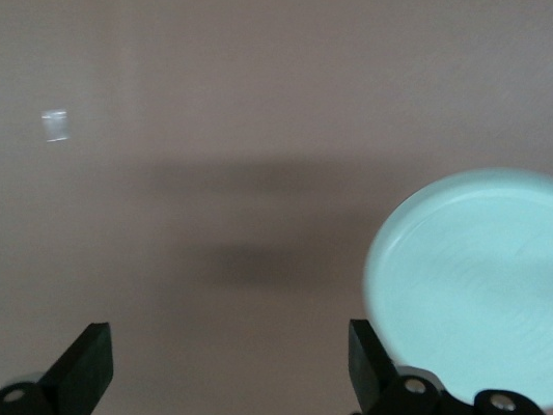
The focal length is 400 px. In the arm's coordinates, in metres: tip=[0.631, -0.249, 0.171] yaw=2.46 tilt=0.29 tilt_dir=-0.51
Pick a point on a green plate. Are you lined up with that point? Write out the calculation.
Green plate: pixel (482, 286)
Going straight down, the gripper lands at: (305, 222)
Error right in the image ≈ 0.131 m
Error up in the image ≈ -0.038 m
Image right, in the arm's axes = (cos(yaw), sin(yaw)) = (cos(2.46), sin(2.46)) = (-0.777, 0.630)
Image up, in the arm's axes = (-sin(yaw), cos(yaw)) = (-0.630, -0.777)
Move = error right · image right + error up · image up = 0.131 · (-0.777, 0.630) + (-0.038) · (-0.630, -0.777) = (-0.078, 0.112) m
New position = tip + move = (0.631, -0.249) + (-0.078, 0.112) = (0.553, -0.137) m
Distance to move = √((-0.078)² + 0.112²) = 0.136 m
Lined up (within 0.02 m)? 0.136 ≥ 0.02, so no
